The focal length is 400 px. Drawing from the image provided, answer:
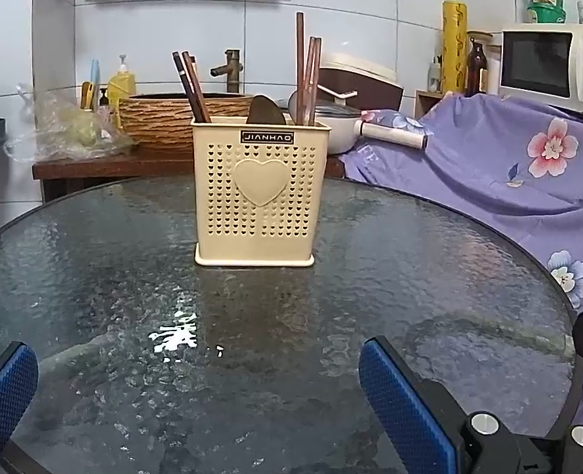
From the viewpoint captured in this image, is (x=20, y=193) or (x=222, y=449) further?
(x=20, y=193)

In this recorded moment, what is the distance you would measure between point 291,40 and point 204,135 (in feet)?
3.61

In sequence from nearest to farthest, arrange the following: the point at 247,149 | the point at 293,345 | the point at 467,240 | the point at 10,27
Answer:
the point at 293,345, the point at 247,149, the point at 467,240, the point at 10,27

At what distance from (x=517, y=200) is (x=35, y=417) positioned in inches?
38.72

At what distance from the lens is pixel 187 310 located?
35.6 centimetres

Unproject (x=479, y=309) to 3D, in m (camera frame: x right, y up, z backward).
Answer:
(0.208, -0.077, -0.400)

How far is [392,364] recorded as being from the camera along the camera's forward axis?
10.1 centimetres

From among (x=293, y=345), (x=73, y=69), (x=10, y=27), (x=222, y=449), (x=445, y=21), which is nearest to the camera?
(x=222, y=449)

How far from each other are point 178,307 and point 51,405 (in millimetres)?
156

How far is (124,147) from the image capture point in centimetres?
95.0

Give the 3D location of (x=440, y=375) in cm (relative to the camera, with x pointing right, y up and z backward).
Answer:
(12.6, -11.1, -30.0)

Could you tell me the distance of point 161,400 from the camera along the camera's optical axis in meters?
0.25

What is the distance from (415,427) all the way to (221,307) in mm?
298

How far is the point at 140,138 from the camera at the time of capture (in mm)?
960

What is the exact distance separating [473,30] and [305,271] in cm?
129.3

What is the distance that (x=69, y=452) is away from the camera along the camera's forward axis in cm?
18.9

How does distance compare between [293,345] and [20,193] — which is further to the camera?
[20,193]

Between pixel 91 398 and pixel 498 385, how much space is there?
316 millimetres

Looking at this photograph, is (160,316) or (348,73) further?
(348,73)

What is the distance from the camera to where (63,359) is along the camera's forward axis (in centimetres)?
26.4

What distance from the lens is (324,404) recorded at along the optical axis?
0.872 ft

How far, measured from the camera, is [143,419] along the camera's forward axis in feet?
0.75

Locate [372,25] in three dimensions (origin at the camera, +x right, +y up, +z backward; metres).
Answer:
(0.342, 0.776, -1.350)
